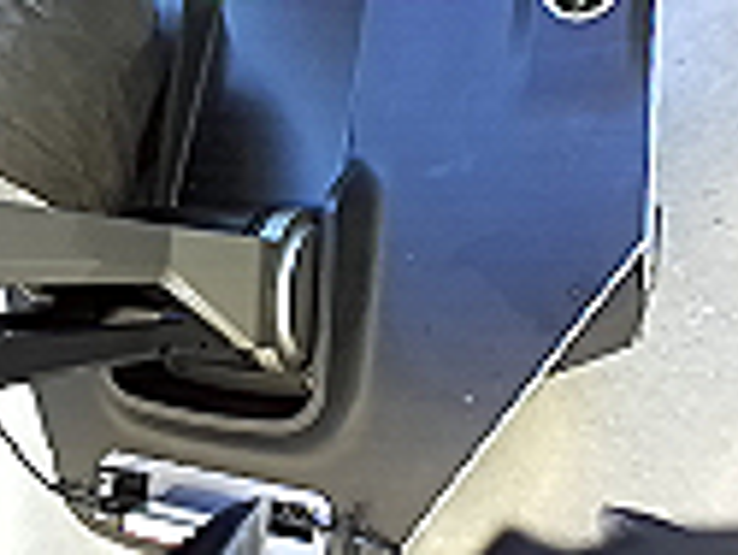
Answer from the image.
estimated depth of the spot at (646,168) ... 366 mm
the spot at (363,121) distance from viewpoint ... 420 mm
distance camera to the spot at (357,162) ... 411 mm
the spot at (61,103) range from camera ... 334 mm
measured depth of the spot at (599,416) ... 652 mm
